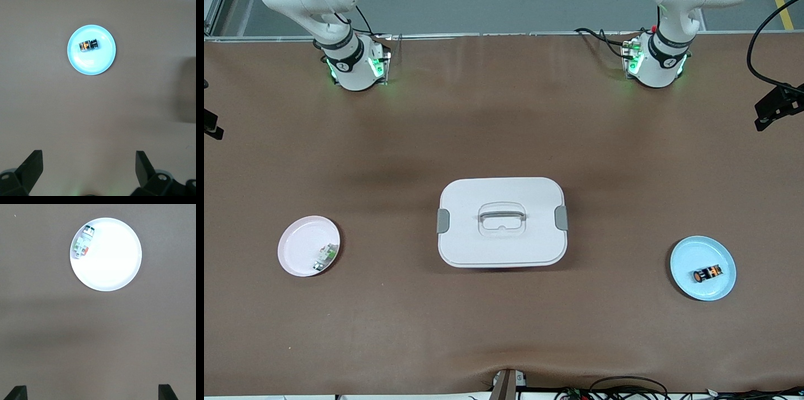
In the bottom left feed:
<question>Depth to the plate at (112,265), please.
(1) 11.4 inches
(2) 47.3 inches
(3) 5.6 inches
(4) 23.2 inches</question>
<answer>4</answer>
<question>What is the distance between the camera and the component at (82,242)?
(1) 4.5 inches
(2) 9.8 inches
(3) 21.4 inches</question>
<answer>3</answer>
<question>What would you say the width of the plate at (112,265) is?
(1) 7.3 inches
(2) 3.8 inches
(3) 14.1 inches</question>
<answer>1</answer>
